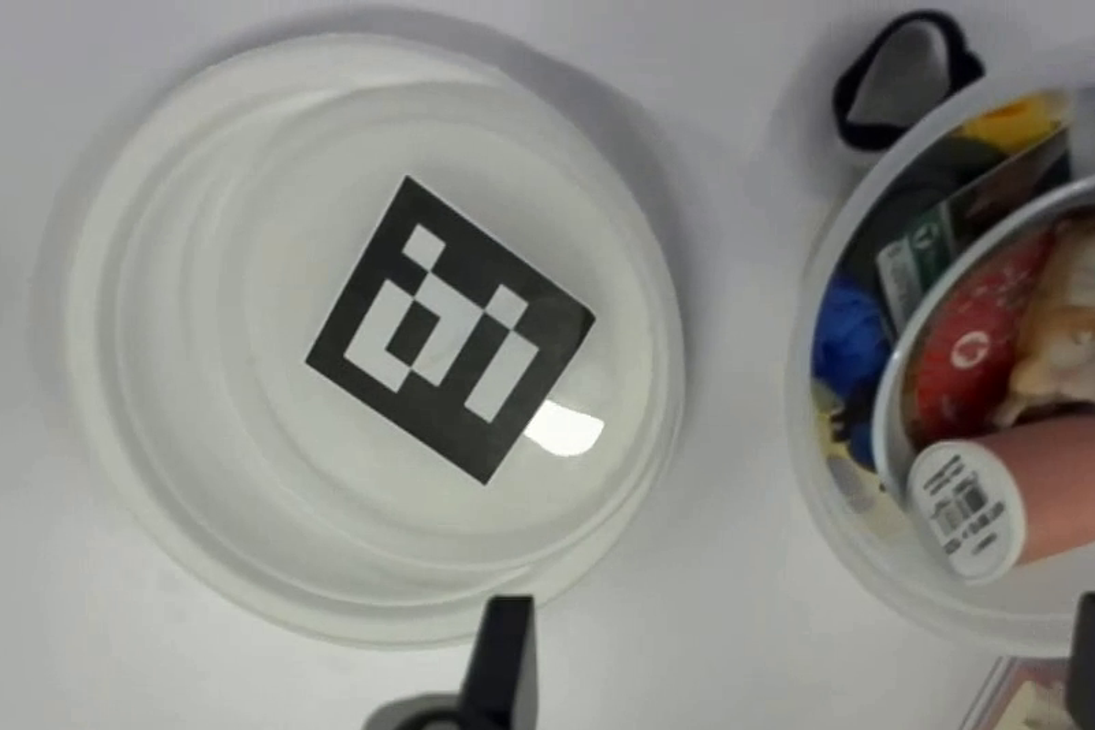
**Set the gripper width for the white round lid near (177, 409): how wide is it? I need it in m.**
0.147 metres

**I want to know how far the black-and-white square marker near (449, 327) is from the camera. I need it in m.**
0.243 metres

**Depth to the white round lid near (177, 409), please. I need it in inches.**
10.0 inches

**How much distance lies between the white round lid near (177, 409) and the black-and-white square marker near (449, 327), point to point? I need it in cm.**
7.4 centimetres

